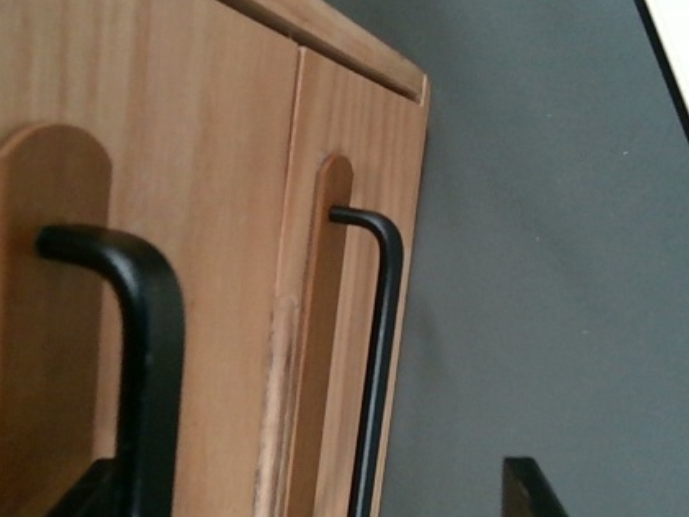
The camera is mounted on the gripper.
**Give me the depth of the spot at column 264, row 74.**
211 mm.

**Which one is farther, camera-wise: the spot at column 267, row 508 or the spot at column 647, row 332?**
The spot at column 647, row 332.

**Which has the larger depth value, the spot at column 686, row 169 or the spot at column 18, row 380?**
The spot at column 686, row 169.

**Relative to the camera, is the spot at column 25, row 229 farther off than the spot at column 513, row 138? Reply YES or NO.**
NO.

